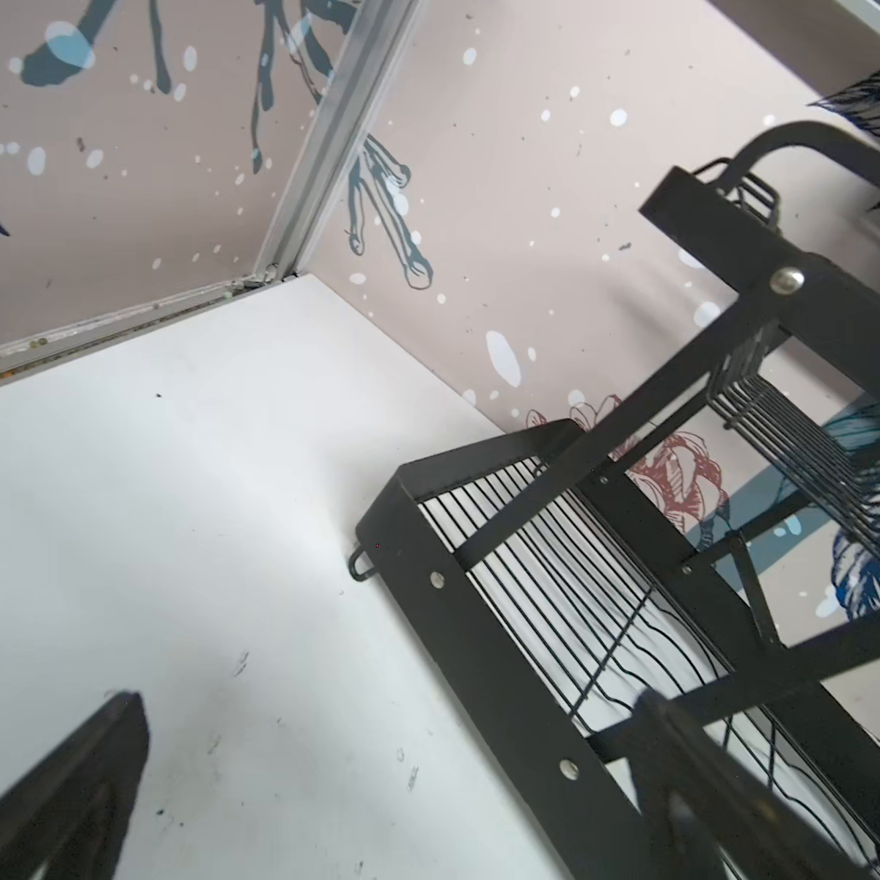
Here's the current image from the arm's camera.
**Robot, is the dish rack @ (573, 618) under 20 centimeters from your finger tips?**
no

